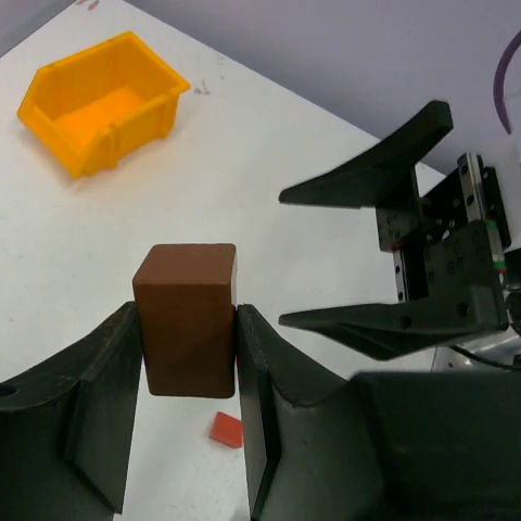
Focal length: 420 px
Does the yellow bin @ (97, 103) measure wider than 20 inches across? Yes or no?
No

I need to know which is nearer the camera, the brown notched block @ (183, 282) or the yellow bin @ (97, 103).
The brown notched block is closest.

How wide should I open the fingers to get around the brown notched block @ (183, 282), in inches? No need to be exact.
Roughly 1 inch.

